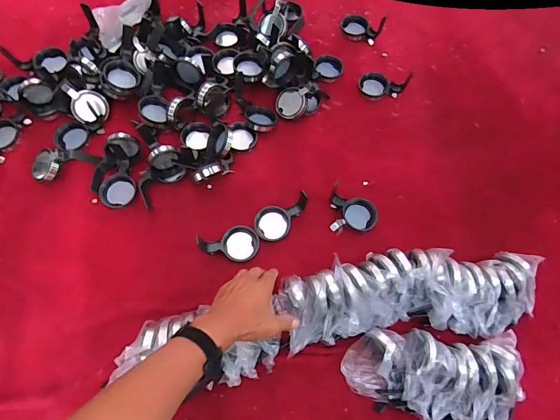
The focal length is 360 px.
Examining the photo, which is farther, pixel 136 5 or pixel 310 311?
pixel 136 5

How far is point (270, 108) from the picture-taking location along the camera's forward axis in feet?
2.577

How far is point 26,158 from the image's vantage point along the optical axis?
2.437ft

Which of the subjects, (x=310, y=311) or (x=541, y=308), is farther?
(x=541, y=308)

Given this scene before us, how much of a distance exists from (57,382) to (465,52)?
109.0 cm

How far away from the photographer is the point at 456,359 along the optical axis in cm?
57.0

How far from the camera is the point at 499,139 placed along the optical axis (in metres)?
0.777

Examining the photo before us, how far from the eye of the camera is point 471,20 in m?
0.932

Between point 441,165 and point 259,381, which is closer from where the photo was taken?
point 259,381

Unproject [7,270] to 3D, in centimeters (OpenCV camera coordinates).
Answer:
(-47.8, 10.7, 64.3)

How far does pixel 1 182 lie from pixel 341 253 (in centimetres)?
68.3

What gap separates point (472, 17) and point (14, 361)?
125.7 cm

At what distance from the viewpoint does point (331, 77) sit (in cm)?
83.9

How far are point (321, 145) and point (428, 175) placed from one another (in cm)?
23.4

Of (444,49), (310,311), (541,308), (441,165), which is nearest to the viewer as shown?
(310,311)

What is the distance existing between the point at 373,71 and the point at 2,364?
93.1 centimetres

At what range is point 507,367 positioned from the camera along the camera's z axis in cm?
56.4

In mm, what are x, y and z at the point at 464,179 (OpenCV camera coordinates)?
(386, -63, 740)

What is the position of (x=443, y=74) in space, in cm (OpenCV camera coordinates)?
(39.0, -32.3, 84.7)

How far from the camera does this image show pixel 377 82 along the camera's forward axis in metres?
0.824

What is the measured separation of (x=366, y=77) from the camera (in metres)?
0.828

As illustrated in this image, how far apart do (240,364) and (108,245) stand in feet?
1.092

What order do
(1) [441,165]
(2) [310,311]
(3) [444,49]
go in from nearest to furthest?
1. (2) [310,311]
2. (1) [441,165]
3. (3) [444,49]
